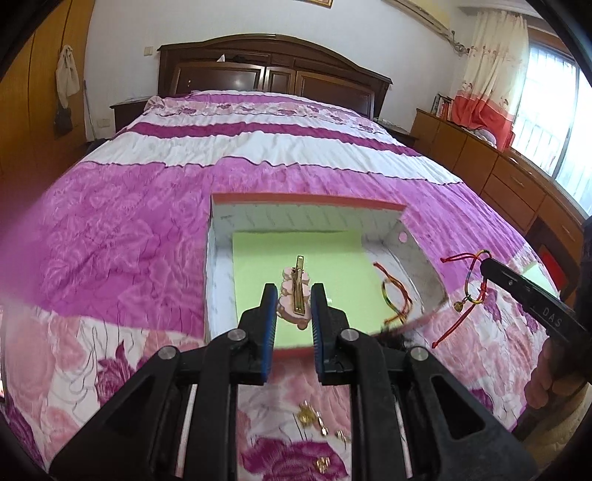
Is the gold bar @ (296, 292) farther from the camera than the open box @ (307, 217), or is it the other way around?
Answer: The open box
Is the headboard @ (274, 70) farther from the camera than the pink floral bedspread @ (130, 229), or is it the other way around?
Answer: The headboard
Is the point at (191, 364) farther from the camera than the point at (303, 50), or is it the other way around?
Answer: The point at (303, 50)
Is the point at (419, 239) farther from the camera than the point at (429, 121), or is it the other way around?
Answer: The point at (429, 121)
